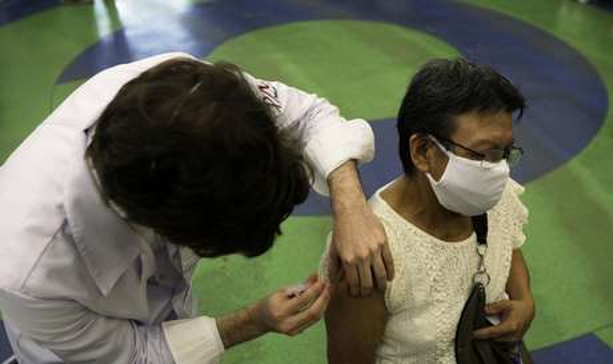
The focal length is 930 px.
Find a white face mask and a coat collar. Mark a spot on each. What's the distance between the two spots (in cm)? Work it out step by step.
White face mask: pixel (469, 184), depth: about 136.4 cm
Coat collar: pixel (97, 226), depth: about 114.1 cm
Offset in the image plane: about 49.9 cm
Depth offset = 136.4 - 114.1 = 22.3 cm
Total distance = sqrt(offset in the image plane^2 + depth offset^2) = sqrt(49.9^2 + 22.3^2) = 54.7 cm
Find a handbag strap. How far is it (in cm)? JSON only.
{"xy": [481, 248], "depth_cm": 143.4}
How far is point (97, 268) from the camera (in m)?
1.169
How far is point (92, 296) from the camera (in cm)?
118.6
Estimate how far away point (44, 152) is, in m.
1.167
